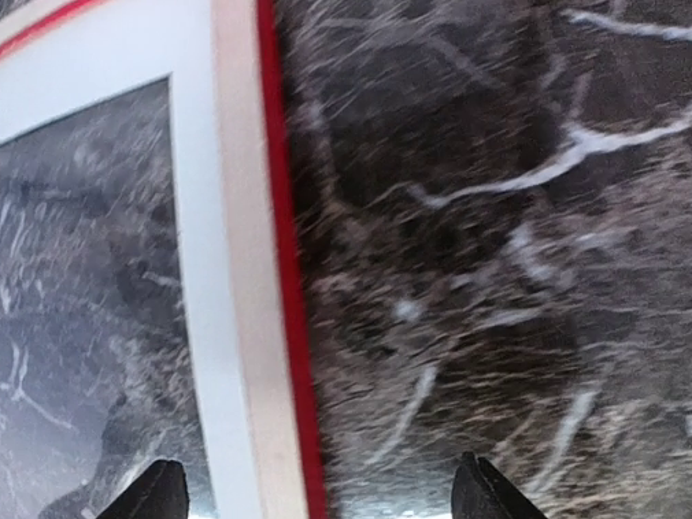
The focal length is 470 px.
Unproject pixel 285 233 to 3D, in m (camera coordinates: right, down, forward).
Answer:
(-0.019, -0.008, 0.149)

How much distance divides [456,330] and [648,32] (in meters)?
0.12

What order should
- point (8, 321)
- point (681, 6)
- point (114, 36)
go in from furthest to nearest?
point (8, 321)
point (114, 36)
point (681, 6)

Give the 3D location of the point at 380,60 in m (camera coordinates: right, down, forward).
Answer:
(0.012, -0.068, 0.150)

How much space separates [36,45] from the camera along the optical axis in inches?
7.24

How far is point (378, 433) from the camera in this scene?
150 millimetres

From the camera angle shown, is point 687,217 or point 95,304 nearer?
point 687,217

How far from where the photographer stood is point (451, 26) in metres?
0.14

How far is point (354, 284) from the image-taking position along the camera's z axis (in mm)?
153

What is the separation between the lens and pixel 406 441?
14.8 cm

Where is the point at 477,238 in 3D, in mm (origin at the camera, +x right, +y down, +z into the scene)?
(41, -6, 144)

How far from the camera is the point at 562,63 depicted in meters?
0.14

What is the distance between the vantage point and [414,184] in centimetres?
14.8

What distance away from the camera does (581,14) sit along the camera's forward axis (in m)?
0.13

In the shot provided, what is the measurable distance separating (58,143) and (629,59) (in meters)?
0.24

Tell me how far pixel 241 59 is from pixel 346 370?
110 mm

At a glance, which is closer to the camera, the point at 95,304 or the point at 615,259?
the point at 615,259

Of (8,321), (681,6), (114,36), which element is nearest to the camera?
(681,6)

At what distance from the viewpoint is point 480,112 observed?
0.14m

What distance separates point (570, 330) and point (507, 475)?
52mm

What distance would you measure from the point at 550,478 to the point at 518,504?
0.08m

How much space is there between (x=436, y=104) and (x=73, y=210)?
0.514 ft
